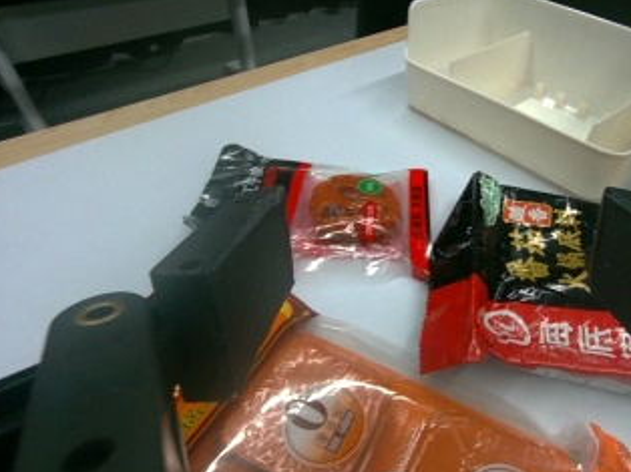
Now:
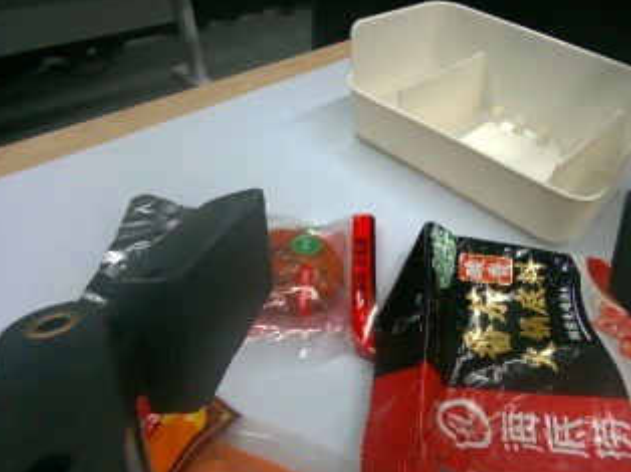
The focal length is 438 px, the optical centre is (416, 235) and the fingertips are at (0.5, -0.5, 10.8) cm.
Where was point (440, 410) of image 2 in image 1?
[486, 316]
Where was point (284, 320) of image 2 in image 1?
[352, 243]
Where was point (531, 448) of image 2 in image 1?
[565, 349]
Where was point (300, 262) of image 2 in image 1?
[365, 199]
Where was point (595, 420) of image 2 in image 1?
[622, 331]
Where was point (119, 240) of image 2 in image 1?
[214, 179]
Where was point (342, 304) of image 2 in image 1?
[402, 235]
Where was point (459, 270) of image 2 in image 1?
[503, 213]
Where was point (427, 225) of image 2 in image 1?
[475, 175]
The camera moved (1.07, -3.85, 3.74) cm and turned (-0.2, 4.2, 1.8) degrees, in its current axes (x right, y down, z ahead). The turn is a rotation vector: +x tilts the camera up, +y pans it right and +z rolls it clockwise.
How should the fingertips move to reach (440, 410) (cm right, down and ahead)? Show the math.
Same point in image 1: (486, 316)
Lens distortion: small
Corrected for the turn = (486, 316) rotated by (0.2, -4.2, -1.8) degrees = (456, 312)
Disparity in y = 312 − 410 = -98 px
Pixels from centre = 312 − 235 = 77 px
Depth = (focal length × move down − pixels from centre × move ahead) / disparity = (438 × (-3.85) − 77 × 3.74) / (-98) = (-1686.3 − 287.98) / (-98) = -1974.28 / (-98) = 20.1 cm
Right of the camera = (x − centre x) × depth / focal length = (440 − 416) × 20.1 / 438 = 1.1 cm
Down from the camera = (y − centre y) × depth / focal length = (410 − 235) × 20.1 / 438 = 8.0 cm
From the fingertips = (right, down, depth) − fingertips = (1.1, 8.0, 20.1) − (0.5, -0.5, 10.8) = (0.6, 8.5, 9.3) cm
Would the fingertips close on that exact spot? no
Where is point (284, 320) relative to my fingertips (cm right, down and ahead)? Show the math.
Same point in image 1: (352, 243)
Lens distortion: small
Corrected for the turn = (352, 243) rotated by (0.2, -4.2, -1.8) degrees = (319, 244)
Disparity in y = 244 − 320 = -76 px
Pixels from centre = 244 − 235 = 9 px
Depth = (focal length × move down − pixels from centre × move ahead) / disparity = (438 × (-3.85) − 9 × 3.74) / (-76) = (-1686.3 − 33.66) / (-76) = -1719.96 / (-76) = 22.6 cm
Right of the camera = (x − centre x) × depth / focal length = (284 − 416) × 22.6 / 438 = -6.8 cm
Down from the camera = (y − centre y) × depth / focal length = (320 − 235) × 22.6 / 438 = 4.4 cm
From the fingertips = (right, down, depth) − fingertips = (-6.8, 4.4, 22.6) − (0.5, -0.5, 10.8) = (-7.3, 4.9, 11.8) cm
Would the fingertips close on that exact spot? no
